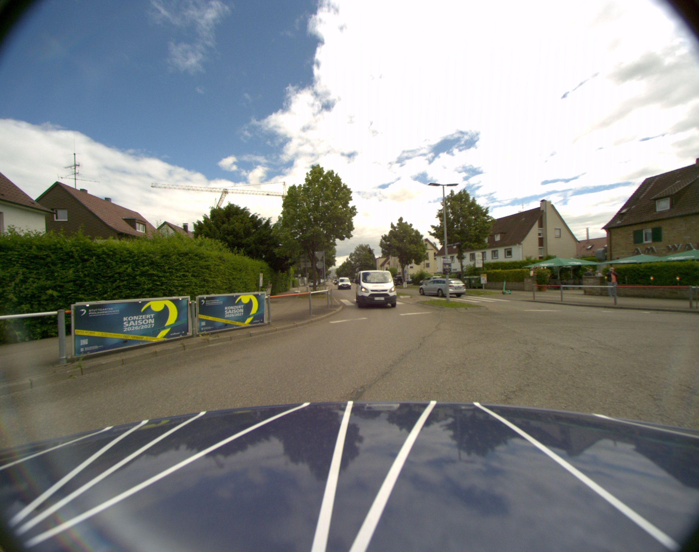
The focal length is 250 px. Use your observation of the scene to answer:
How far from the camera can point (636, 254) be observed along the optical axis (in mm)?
25155

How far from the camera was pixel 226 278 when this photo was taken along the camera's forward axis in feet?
37.1

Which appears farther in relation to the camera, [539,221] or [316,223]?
[539,221]

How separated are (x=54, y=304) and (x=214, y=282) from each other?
427cm

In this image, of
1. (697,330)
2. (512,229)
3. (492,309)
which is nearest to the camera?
(697,330)

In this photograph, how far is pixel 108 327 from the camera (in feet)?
15.3

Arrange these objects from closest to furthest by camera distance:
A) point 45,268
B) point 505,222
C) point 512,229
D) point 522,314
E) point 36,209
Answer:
point 45,268 < point 522,314 < point 36,209 < point 512,229 < point 505,222

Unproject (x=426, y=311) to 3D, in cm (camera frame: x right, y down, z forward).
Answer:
(365, 157, 1182)

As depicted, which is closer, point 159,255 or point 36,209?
point 159,255

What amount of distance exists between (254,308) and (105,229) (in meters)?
24.1

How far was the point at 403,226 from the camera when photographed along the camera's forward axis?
38928mm

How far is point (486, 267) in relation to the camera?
3044 centimetres

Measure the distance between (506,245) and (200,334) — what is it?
41980mm

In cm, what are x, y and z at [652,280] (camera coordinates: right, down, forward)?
(1725, 11, 1403)

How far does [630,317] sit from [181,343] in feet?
50.3

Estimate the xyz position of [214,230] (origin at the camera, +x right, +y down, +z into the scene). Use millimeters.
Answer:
(-10543, -3709, 18978)

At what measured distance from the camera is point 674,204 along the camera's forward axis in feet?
75.7

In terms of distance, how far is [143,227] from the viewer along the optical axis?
88.1 ft

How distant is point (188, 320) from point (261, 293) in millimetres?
10615

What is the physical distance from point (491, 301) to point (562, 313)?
5.35 m

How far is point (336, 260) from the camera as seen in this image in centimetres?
5874

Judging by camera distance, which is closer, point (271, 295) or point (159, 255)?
point (159, 255)

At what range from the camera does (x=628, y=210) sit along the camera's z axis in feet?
88.4
